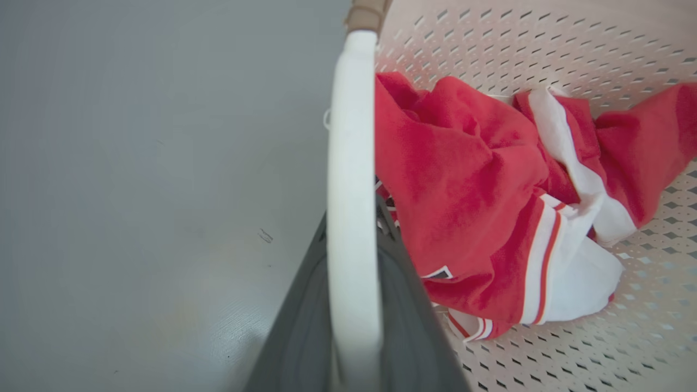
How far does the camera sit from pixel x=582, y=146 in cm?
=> 17.3
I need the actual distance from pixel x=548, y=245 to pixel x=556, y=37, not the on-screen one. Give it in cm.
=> 12.2
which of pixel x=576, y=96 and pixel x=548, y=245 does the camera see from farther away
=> pixel x=576, y=96
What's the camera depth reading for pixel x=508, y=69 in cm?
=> 16.7
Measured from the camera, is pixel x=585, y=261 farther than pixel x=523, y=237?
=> yes
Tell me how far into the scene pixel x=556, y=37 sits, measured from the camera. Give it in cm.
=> 15.0
